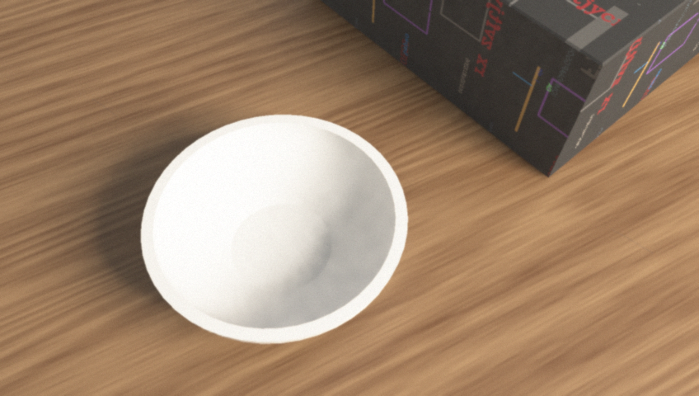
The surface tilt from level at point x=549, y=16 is 0°.
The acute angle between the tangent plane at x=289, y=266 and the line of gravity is 90°.
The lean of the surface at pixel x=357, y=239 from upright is 57°.
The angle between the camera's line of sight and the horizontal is 56°.
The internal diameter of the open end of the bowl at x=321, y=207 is 9.6 centimeters.
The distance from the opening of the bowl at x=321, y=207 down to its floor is 2.6 centimeters.
